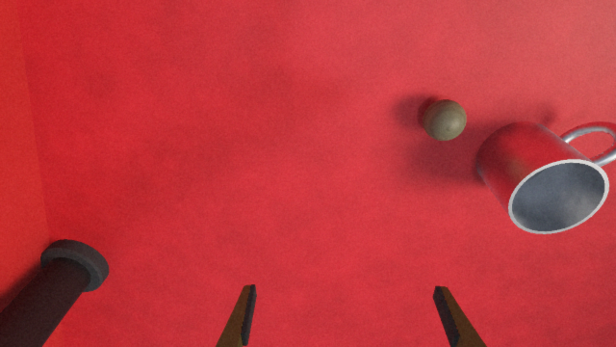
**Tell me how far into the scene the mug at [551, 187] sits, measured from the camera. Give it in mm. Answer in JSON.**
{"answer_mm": 348}

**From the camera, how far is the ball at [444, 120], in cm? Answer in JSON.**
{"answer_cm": 31.0}

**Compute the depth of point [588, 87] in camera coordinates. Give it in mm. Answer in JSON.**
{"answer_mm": 323}

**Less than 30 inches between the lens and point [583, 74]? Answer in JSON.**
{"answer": true}

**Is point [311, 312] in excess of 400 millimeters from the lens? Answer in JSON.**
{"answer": true}

